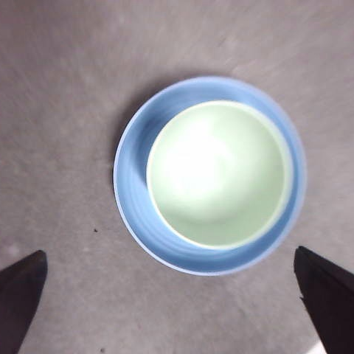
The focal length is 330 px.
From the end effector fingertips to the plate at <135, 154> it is 22.5 centimetres.
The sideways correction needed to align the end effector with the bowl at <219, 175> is 5.1 centimetres right.
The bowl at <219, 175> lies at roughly 36.4 centimetres from the camera.
